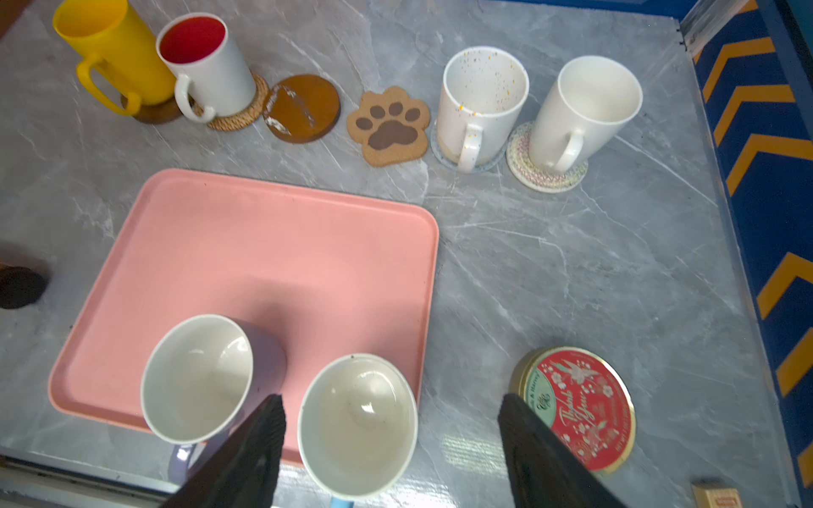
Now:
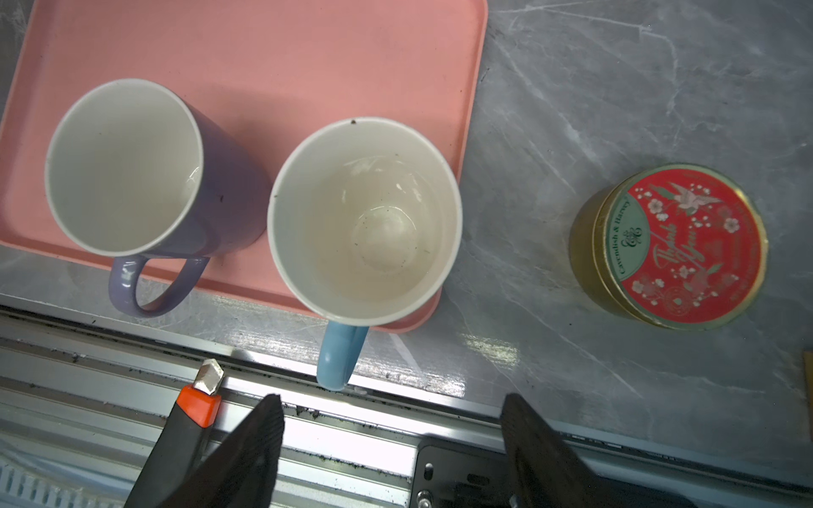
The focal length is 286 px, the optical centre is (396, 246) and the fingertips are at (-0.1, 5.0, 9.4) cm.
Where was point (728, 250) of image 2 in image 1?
[608, 410]
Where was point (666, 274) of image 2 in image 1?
[570, 430]
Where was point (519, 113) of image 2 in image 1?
[465, 297]
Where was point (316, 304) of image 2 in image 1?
[327, 485]
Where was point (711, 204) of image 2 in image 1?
[592, 376]
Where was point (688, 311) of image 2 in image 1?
[589, 460]
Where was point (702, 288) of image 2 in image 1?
[596, 441]
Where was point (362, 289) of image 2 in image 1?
[356, 455]
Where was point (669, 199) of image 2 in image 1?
[564, 372]
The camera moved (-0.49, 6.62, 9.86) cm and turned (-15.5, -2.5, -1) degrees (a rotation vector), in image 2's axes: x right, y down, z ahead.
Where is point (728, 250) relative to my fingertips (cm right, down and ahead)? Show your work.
In image 1: (608, 410)
Lens distortion: small
Without the rotation = (608, 410) rotated by (15.5, 2.5, 1) degrees = (601, 326)
Parallax in x = 601 − 728 = -127 px
Pixels from centre = 601 − 396 = 205 px
Depth = (focal length × move right − pixels from centre × move ahead) ÷ parallax = (286 × (-0.49) − 205 × 9.86) ÷ (-127) = (-140.14 − 2021.3) ÷ (-127) = -2161.44 ÷ (-127) = 17.0 cm
Right of the camera = (x − centre x) × depth ÷ focal length = (728 − 396) × 17.0 ÷ 286 = 19.7 cm
Down from the camera = (y − centre y) × depth ÷ focal length = (250 − 246) × 17.0 ÷ 286 = 0.2 cm
From the fingertips = (right, down, depth) − fingertips = (19.7, 0.2, 17.0) − (-0.1, 5.0, 9.4) = (19.8, -4.8, 7.6) cm
Is that point where the fingertips would close? no
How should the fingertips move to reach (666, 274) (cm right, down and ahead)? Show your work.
In image 1: (570, 430)
Lens distortion: small
Without the rotation = (570, 430) rotated by (15.5, 2.5, 1) degrees = (562, 341)
Parallax in x = 562 − 666 = -104 px
Pixels from centre = 562 − 396 = 166 px
Depth = (focal length × move right − pixels from centre × move ahead) ÷ parallax = (286 × (-0.49) − 166 × 9.86) ÷ (-104) = (-140.14 − 1636.76) ÷ (-104) = -1776.9 ÷ (-104) = 17.1 cm
Right of the camera = (x − centre x) × depth ÷ focal length = (666 − 396) × 17.1 ÷ 286 = 16.1 cm
Down from the camera = (y − centre y) × depth ÷ focal length = (274 − 246) × 17.1 ÷ 286 = 1.7 cm
From the fingertips = (right, down, depth) − fingertips = (16.1, 1.7, 17.1) − (-0.1, 5.0, 9.4) = (16.2, -3.3, 7.7) cm
Is that point where the fingertips would close? no
